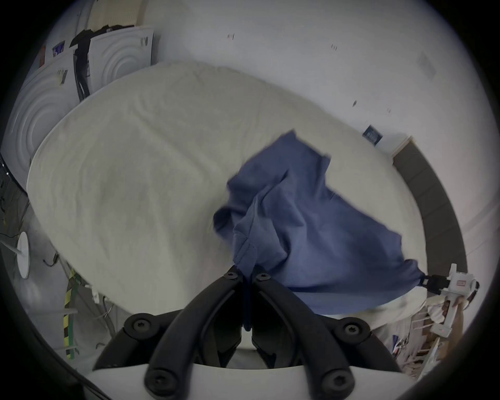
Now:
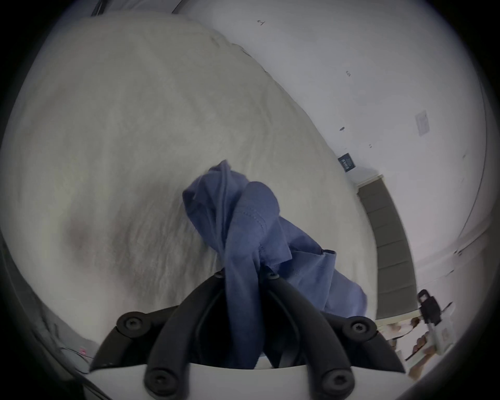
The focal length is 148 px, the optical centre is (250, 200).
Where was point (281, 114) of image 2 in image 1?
[285, 124]
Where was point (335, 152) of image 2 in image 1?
[357, 129]
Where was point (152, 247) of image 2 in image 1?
[205, 272]
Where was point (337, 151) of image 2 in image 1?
[359, 127]
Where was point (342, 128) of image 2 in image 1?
[355, 102]
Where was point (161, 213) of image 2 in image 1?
[205, 252]
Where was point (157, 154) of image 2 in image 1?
[192, 217]
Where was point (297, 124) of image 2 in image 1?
[304, 124]
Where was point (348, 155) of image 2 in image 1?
[371, 127]
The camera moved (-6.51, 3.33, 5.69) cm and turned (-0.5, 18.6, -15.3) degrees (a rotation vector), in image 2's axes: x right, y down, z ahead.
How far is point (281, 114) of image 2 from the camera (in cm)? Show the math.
In image 1: (285, 124)
Lens distortion: too large to triangulate
Depth by eye: about 40.6 cm
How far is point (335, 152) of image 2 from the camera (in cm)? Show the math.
In image 1: (357, 129)
Lens distortion: too large to triangulate
Depth by eye: about 109.0 cm
